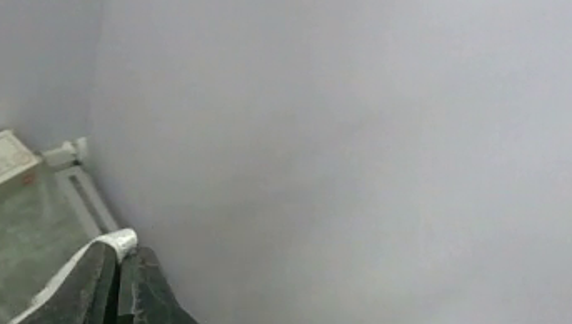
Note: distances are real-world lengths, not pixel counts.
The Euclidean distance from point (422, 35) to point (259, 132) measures 0.168 meters.
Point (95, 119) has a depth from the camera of 0.761 meters.
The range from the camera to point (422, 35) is 0.409 meters.
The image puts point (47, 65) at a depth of 0.684 meters.
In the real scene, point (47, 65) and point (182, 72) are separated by 0.168 meters, point to point.
